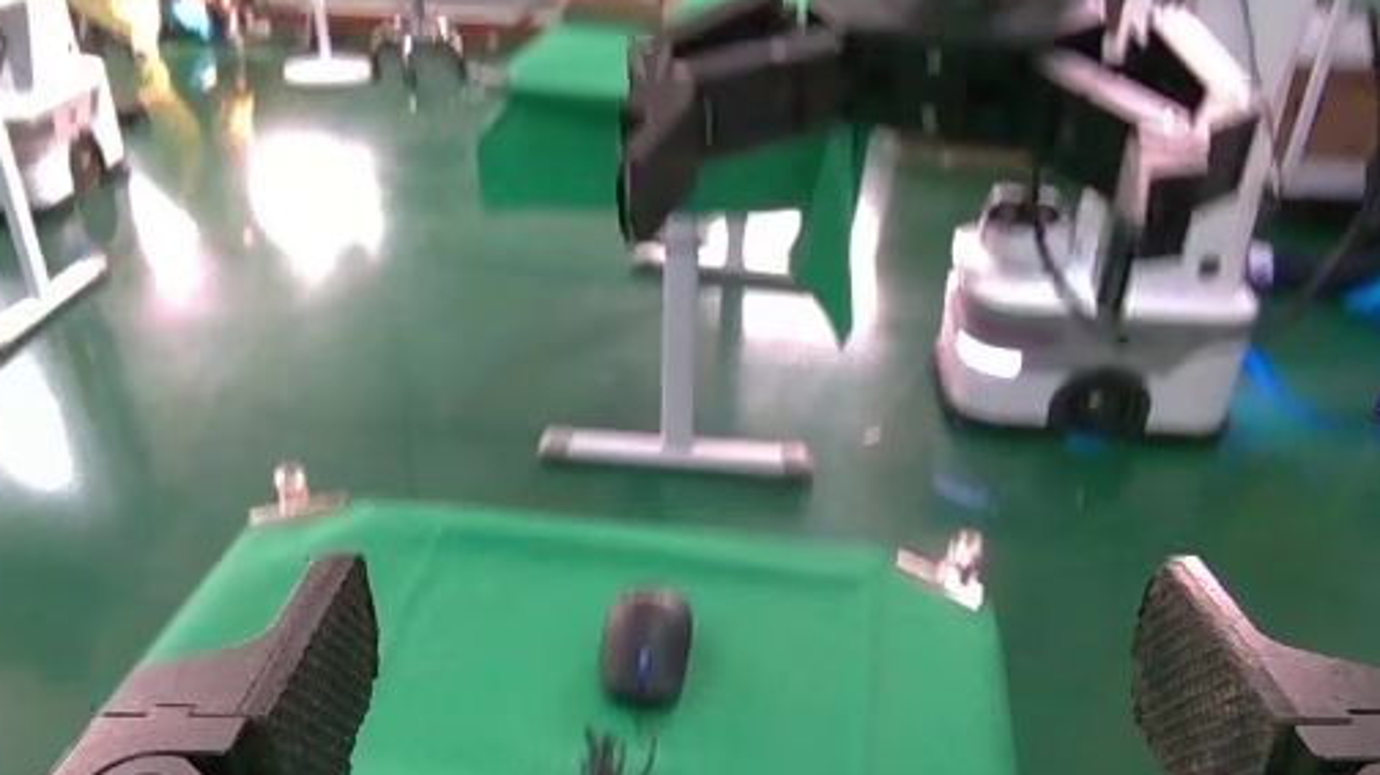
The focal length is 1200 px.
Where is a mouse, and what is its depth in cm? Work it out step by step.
Position in the image: (647, 642)
Opposite edges: (638, 707), (655, 588)
Size in pixels = √((655 - 638)² + (707 - 588)²) = 120 px
Actual size ≈ 8.4 cm
Depth = focal length × actual size / size in pixels = 1200 × 8.4 / 120 = 84.0 cm
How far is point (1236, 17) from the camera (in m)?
2.125
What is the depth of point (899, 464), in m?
2.360
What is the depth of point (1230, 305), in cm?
227.0
